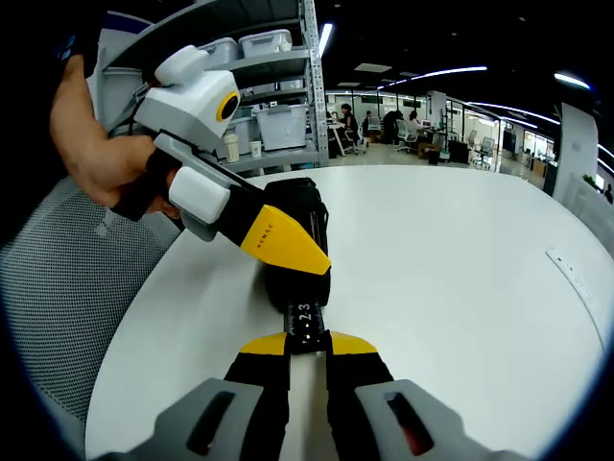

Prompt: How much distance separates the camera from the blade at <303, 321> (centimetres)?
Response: 12.1

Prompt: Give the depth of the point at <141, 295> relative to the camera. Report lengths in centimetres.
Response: 16.7

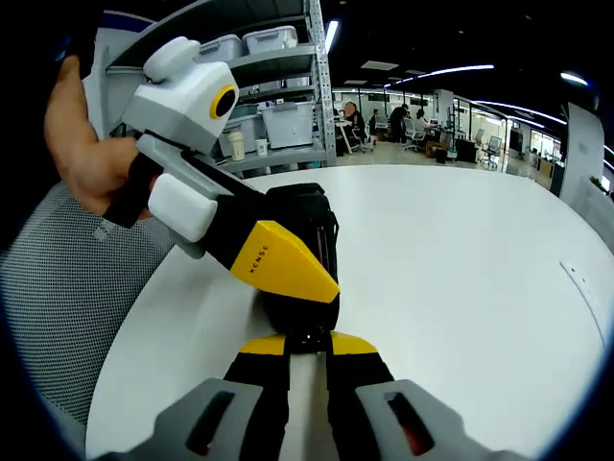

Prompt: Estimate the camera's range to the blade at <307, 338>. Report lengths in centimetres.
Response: 11.2

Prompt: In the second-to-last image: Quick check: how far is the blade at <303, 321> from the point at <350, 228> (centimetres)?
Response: 15.2

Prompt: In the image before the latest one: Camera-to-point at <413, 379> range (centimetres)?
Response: 9.2

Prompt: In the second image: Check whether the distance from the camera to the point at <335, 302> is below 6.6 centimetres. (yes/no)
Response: No

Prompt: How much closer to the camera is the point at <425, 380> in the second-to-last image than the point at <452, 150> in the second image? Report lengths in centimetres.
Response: 325.0

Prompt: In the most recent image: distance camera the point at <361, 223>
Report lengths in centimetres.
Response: 24.7

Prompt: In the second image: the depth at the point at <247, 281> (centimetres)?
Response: 8.2

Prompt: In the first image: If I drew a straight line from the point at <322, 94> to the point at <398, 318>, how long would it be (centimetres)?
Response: 96.0

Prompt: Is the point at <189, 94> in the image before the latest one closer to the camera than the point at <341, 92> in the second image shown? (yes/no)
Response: Yes

